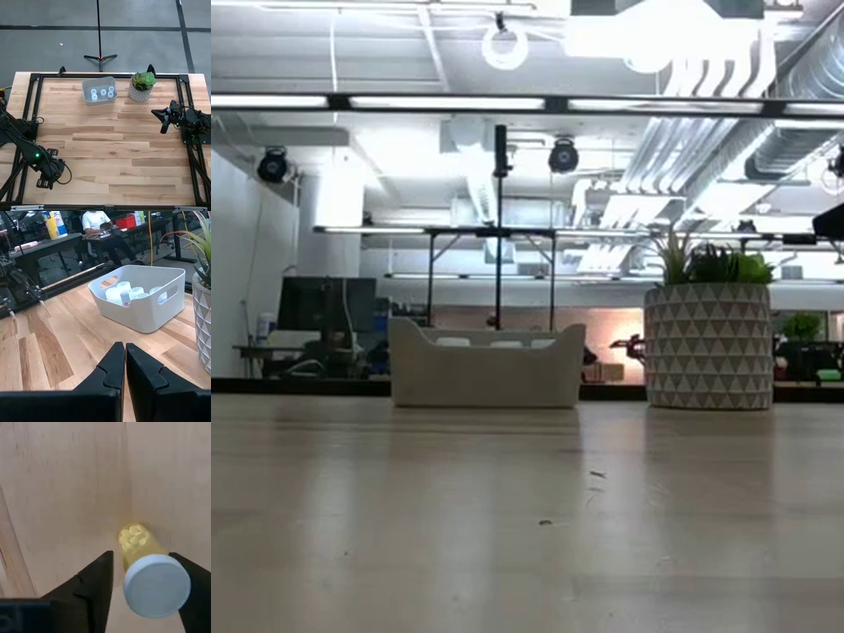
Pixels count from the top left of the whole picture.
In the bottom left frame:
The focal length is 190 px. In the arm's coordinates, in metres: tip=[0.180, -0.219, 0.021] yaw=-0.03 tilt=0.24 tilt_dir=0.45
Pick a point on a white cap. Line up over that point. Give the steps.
White cap: at (157, 585)
Going straight down, the gripper lands at: (143, 562)
Error right in the picture ≈ -0.005 m, after correcting for the viewing angle (in raw pixels, the point is right of the landing spot)
Error up in the picture ≈ 0.005 m, after correcting for the viewing angle (in raw pixels, the point is below the landing spot)
Picture right, in the arm's axes = (cos(yaw), sin(yaw)) = (cos(-0.03), sin(-0.03)) = (1.000, -0.030)
Picture up, in the arm's axes = (-sin(yaw), cos(yaw)) = (0.030, 1.000)
Move = error right × picture right + error up × picture up = -0.005 × (1.000, -0.030) + 0.005 × (0.030, 1.000) = (-0.005, 0.005) m
Target = tip + move = (0.180, -0.219) + (-0.005, 0.005) = (0.175, -0.214) m
Distance to move = √((-0.005)² + 0.005²) = 0.007 m
Lined up already (within 0.02 m)? 0.007 < 0.02, so yes
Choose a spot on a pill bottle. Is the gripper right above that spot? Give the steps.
Pill bottle: at (142, 548)
Going straight down, the gripper lands at: (143, 562)
Error right in the picture ≈ 0.003 m
Error up in the picture ≈ 0.003 m
Picture right, in the arm's axes = (cos(yaw), sin(yaw)) = (cos(-0.03), sin(-0.03)) = (1.000, -0.030)
Picture up, in the arm's axes = (-sin(yaw), cos(yaw)) = (0.030, 1.000)
Move = error right × picture right + error up × picture up = 0.003 × (1.000, -0.030) + 0.003 × (0.030, 1.000) = (0.003, 0.003) m
Target = tip + move = (0.180, -0.219) + (0.003, 0.003) = (0.183, -0.216) m
Distance to move = √(0.003² + 0.003²) = 0.004 m
Lined up (within 0.02 m)? 0.004 < 0.02, so yes
